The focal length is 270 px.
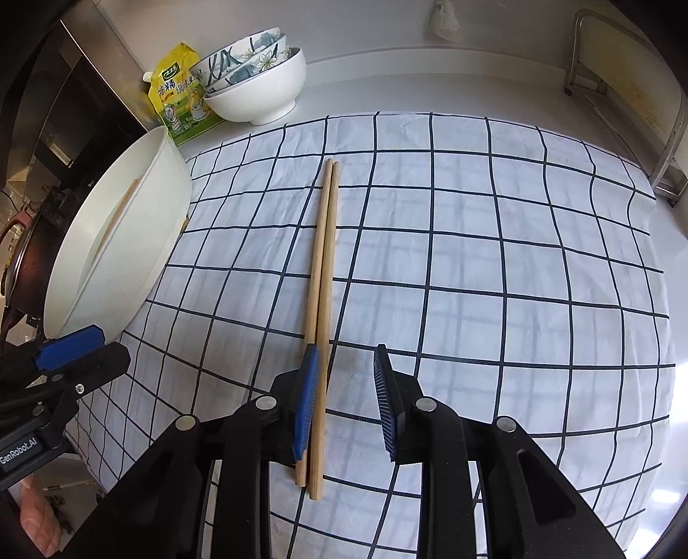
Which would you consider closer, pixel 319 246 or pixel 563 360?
pixel 563 360

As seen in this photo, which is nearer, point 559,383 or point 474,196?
point 559,383

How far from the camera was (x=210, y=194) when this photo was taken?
0.239m

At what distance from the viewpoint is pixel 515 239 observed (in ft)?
0.470

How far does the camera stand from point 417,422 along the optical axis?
2.84 inches

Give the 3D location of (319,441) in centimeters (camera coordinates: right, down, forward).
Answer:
(-1.4, 7.9, 12.5)

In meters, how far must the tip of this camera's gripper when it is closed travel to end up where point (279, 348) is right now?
0.049

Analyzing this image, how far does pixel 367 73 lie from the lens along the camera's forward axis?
0.276 metres

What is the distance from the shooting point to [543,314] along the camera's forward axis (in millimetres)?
122

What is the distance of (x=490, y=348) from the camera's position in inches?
4.93

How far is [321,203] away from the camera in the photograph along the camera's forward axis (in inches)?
7.30

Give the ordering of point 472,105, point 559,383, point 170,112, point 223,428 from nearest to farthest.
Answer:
point 223,428, point 559,383, point 472,105, point 170,112

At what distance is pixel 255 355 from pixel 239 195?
0.498ft

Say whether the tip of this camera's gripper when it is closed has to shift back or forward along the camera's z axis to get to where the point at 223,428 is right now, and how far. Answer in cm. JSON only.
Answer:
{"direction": "back", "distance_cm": 6.1}

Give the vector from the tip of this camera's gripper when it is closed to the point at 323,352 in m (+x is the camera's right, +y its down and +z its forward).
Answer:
(-0.014, -0.004, 0.015)

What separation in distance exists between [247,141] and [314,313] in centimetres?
21.8

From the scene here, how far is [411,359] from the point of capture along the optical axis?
0.135m

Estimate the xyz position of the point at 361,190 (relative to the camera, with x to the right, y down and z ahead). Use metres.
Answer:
(0.011, -0.077, 0.187)

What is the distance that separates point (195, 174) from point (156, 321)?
18.6 centimetres

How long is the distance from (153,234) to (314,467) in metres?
0.216

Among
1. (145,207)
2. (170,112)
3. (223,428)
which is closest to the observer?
(223,428)

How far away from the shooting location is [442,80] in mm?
244

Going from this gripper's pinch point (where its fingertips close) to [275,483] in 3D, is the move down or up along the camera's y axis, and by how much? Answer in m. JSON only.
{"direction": "down", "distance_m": 0.075}

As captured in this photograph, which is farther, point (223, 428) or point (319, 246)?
point (319, 246)

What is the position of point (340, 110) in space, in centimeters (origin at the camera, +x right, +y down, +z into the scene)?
(-0.6, -21.1, 25.2)

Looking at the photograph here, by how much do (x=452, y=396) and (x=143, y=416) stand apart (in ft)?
0.781

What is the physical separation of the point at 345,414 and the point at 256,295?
0.096m
